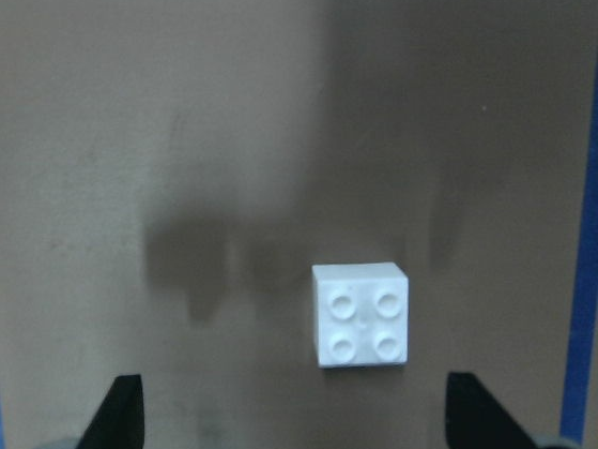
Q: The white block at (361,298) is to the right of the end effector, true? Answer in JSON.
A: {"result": true}
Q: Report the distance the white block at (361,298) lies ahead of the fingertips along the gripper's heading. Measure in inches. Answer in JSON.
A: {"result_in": 0.5}
